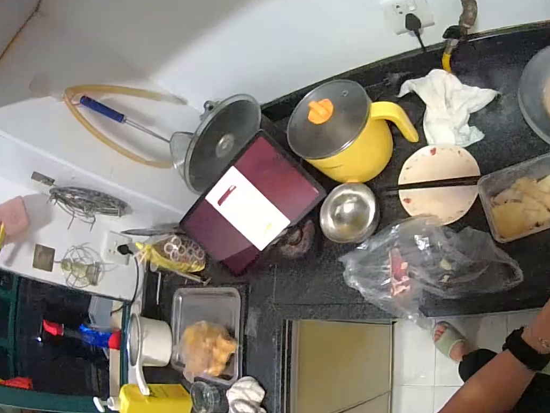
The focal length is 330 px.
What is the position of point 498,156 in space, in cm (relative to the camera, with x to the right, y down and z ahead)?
(40.1, -9.9, 49.3)

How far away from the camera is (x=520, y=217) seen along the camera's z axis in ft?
1.356

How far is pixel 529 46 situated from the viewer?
1.498 ft

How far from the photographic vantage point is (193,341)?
0.681 metres

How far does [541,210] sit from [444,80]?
330 mm

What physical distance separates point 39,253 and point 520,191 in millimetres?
1086

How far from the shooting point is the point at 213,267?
82.6 centimetres

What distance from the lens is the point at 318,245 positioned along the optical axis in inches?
25.60

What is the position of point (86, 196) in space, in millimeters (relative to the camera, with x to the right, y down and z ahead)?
(-469, -32, 714)

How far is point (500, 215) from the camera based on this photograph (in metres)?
0.426

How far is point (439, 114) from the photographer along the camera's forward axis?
0.569m

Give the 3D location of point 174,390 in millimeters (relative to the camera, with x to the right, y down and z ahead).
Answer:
(-281, 461, 726)

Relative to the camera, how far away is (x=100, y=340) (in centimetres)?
87.0

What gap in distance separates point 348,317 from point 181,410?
52.0 centimetres

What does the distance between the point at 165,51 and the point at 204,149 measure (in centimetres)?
36.5

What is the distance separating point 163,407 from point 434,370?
101.1 centimetres

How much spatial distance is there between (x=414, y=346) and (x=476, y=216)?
0.876 meters

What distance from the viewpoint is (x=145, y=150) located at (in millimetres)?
724
